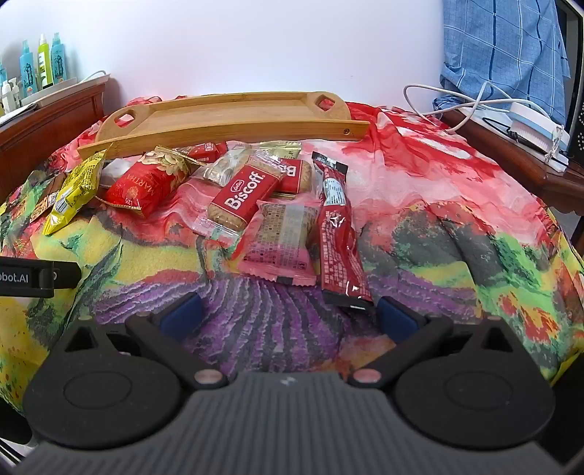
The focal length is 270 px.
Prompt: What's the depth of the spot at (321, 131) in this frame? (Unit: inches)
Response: 12.3in

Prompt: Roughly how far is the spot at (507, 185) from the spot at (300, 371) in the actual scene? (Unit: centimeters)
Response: 38.3cm

